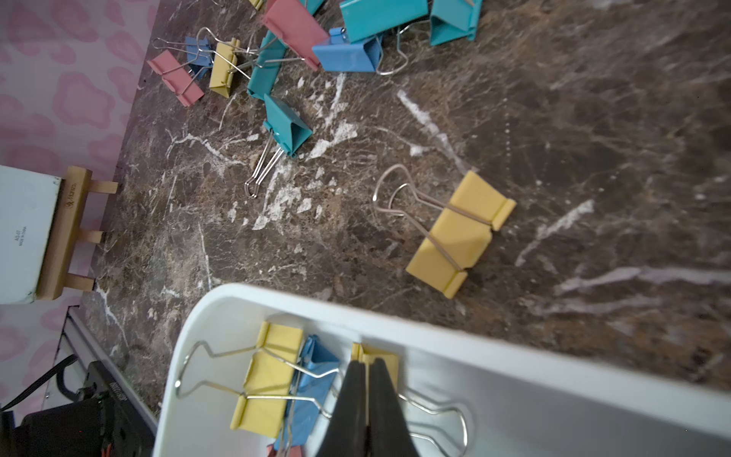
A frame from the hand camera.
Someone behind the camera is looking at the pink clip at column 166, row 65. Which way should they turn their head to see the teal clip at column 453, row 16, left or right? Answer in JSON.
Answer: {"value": "right"}
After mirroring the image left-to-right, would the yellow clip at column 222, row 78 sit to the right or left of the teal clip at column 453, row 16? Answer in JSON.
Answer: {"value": "right"}
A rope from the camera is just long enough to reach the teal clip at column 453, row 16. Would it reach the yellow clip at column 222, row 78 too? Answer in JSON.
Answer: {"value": "no"}
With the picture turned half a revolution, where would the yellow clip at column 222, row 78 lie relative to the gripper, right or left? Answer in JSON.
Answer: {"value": "right"}
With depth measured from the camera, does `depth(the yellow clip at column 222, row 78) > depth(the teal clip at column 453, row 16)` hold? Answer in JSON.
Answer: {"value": "yes"}
